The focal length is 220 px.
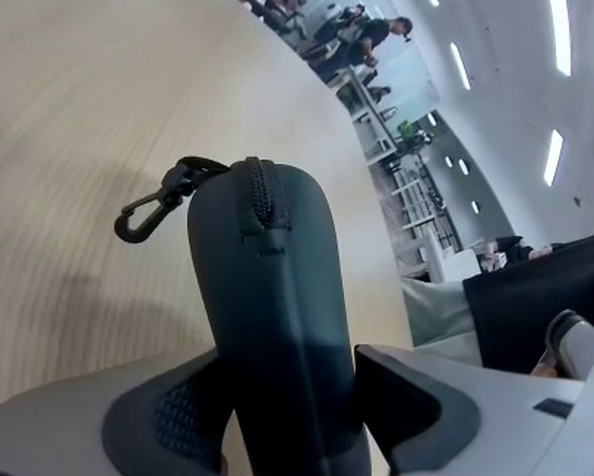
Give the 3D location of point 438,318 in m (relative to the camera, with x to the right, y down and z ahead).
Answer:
(0.384, 0.219, 0.527)

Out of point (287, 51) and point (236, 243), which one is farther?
point (287, 51)

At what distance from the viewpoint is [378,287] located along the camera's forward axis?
1.125 ft

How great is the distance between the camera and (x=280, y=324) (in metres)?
0.072

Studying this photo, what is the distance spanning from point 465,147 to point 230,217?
18.362ft

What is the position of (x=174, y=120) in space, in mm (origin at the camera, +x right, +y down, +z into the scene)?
(-102, -98, 158)

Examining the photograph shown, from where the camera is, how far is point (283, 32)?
2.142 metres

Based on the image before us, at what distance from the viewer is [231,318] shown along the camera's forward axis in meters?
0.075

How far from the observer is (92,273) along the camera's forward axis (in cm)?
8.6

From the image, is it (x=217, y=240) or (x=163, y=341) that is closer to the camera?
(x=217, y=240)

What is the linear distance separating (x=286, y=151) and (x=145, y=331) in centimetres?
25.1

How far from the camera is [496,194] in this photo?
3356 millimetres

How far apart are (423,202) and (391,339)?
4.730m

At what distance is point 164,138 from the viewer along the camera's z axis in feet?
0.478

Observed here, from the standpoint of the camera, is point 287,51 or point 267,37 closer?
point 267,37

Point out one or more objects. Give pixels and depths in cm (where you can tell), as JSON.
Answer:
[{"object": "black clip", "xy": [145, 214], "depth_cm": 11.8}, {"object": "glasses case", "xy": [268, 334]}]

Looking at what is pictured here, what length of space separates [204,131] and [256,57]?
0.278 metres

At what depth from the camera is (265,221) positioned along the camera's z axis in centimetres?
7.3
